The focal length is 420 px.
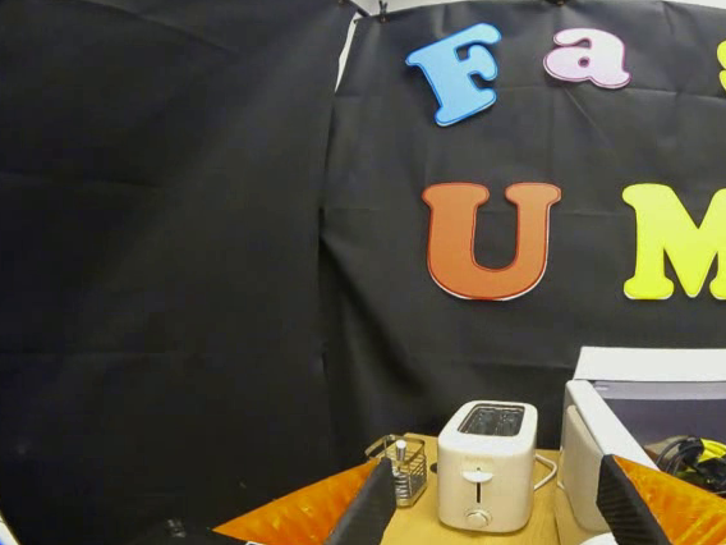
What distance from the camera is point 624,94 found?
2.507 feet

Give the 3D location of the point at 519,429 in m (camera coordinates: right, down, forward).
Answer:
(0.195, 0.239, 0.476)

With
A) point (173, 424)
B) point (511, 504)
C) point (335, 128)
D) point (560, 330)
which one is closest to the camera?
point (511, 504)

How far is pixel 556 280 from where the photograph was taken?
80.7 centimetres

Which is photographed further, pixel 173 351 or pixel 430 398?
pixel 430 398

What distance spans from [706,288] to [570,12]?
0.958m

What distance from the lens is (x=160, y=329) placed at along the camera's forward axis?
27.58 inches

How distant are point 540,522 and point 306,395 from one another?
59.5 centimetres

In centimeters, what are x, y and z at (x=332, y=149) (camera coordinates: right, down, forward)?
(-9.5, -35.6, 102.3)

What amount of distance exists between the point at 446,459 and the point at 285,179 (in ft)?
2.366

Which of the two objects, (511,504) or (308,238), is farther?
(308,238)

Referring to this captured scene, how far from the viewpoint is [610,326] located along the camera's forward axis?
0.744m

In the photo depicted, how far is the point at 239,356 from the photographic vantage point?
80.5 centimetres

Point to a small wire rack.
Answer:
(405, 466)

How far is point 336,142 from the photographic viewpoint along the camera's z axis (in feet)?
3.354

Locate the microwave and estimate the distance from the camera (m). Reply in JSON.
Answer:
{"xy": [706, 403], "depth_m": 0.354}

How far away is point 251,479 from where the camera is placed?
0.774 metres

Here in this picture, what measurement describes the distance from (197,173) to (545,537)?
0.901m

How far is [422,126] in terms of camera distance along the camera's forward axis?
0.993 meters

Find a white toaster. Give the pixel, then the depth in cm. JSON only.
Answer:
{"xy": [487, 466], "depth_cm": 42.1}
